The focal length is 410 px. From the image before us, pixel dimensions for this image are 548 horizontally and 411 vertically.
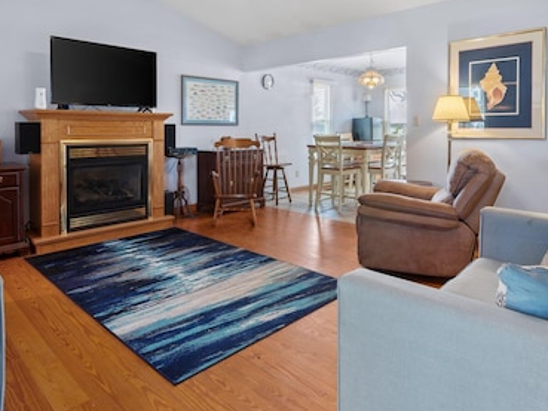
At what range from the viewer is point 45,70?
3915 millimetres

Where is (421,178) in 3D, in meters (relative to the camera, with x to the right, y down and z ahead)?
(1.52, -0.29, 4.23)

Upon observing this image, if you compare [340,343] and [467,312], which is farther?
[340,343]

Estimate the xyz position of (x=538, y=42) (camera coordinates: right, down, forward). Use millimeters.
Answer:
(2260, -1407, 3391)

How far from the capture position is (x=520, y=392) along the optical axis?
0.85m

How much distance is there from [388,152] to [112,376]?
4.54 meters

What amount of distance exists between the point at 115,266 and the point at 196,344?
4.78ft

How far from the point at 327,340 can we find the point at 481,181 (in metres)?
1.46

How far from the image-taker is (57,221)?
147 inches

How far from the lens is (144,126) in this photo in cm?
421

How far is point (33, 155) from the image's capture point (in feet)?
12.2

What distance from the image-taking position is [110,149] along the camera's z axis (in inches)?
157

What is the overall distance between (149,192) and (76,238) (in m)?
0.87

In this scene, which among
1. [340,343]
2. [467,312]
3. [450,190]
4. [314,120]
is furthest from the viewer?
[314,120]

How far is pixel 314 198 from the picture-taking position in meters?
6.30

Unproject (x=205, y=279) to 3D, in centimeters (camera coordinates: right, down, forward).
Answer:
(-49, 51, 293)

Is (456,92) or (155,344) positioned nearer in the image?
(155,344)

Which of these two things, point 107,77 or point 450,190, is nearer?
point 450,190

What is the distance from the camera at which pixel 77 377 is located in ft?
5.99

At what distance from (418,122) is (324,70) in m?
3.49

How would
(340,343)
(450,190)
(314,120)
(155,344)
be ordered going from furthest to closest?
1. (314,120)
2. (450,190)
3. (155,344)
4. (340,343)

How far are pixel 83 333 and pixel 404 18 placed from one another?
4.02 m

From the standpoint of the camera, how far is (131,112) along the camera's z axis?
163 inches
